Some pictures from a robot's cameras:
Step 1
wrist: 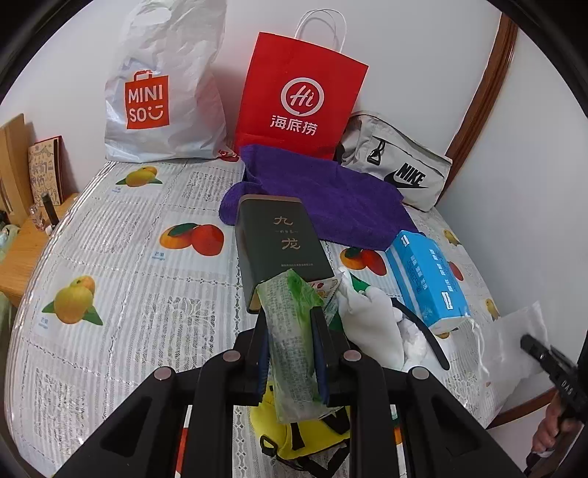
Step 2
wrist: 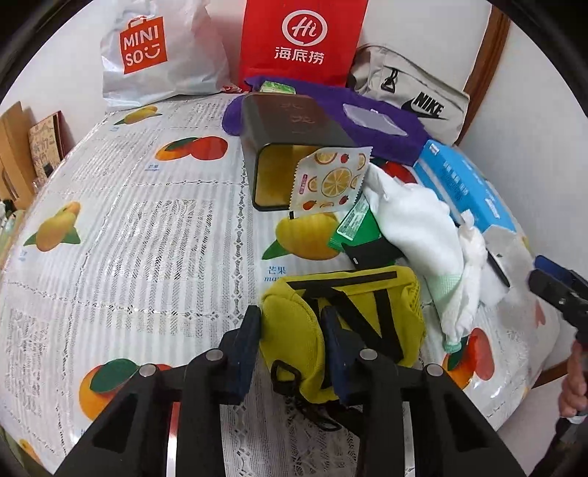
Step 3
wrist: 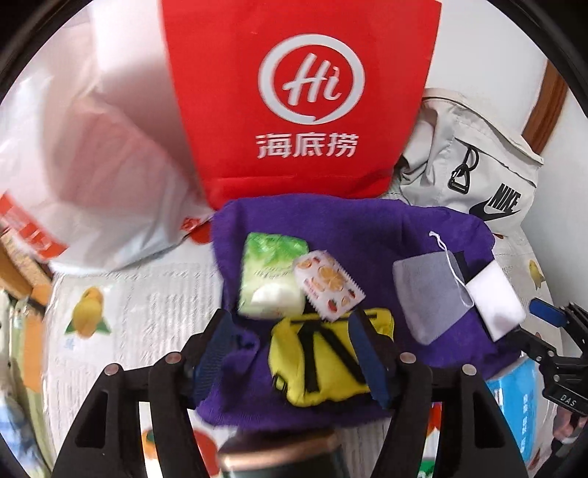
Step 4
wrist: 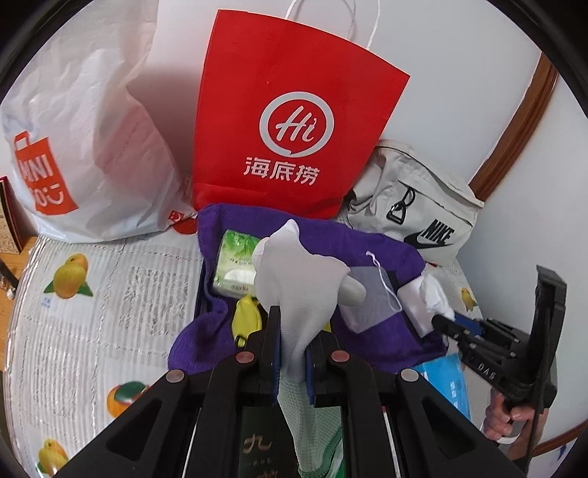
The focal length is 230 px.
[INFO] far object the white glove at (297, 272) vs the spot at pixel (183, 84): The spot at pixel (183, 84).
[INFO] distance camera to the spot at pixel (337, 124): 228mm.
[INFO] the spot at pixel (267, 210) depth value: 299mm.
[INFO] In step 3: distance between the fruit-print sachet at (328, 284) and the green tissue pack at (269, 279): 52mm.
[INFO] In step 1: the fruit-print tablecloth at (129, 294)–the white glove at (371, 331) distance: 254mm.
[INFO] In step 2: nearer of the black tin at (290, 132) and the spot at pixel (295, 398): The spot at pixel (295, 398).
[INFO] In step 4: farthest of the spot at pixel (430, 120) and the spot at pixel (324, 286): The spot at pixel (430, 120).
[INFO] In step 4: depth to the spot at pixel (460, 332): 175mm.
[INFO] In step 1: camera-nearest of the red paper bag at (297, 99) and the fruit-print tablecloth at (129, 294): The fruit-print tablecloth.
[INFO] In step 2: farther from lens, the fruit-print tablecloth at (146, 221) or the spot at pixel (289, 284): The fruit-print tablecloth at (146, 221).
